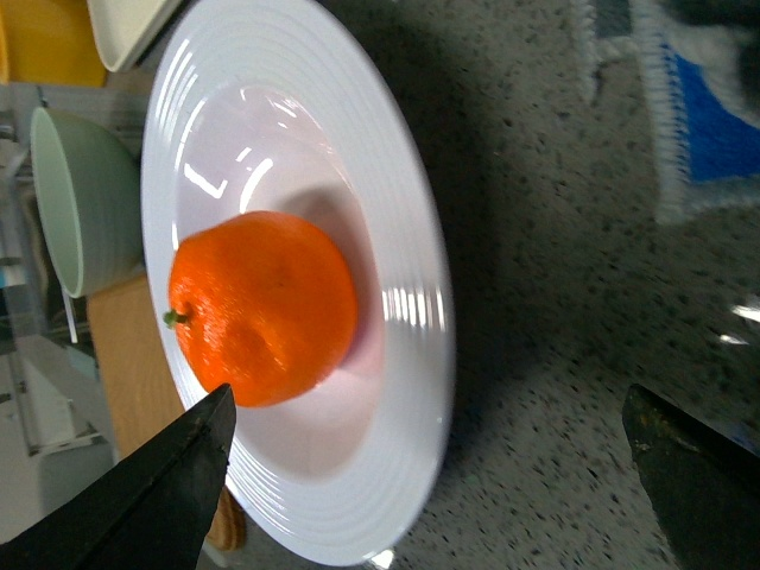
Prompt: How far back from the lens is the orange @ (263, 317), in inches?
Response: Approximately 6 in.

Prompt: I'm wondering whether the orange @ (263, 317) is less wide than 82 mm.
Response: Yes.

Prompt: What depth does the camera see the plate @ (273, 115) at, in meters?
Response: Approximately 0.18 m.

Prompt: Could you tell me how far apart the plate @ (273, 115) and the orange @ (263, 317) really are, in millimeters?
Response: Approximately 81 mm.

